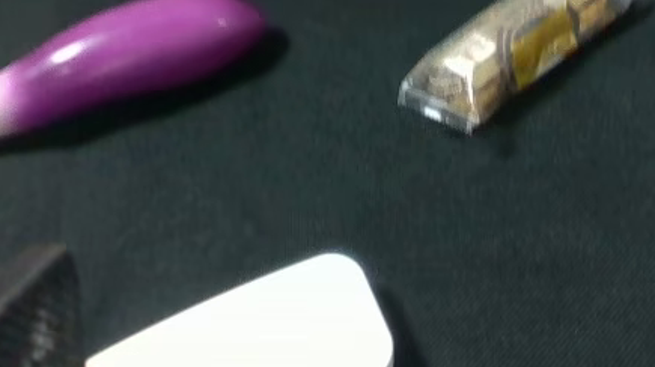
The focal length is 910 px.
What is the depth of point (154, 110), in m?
0.49
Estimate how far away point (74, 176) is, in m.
0.47
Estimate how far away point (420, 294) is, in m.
0.41
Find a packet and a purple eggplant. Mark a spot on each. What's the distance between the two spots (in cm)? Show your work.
Packet: pixel (542, 21), depth ≈ 46.0 cm
Purple eggplant: pixel (160, 42), depth ≈ 47.8 cm
Difference across the image ≈ 19.7 cm
Depth difference = 47.8 − 46.0 = 1.8 cm
Straight-line distance = √(difference across the image² + depth difference²) = √(19.7² + 1.8²) = 19.8 cm
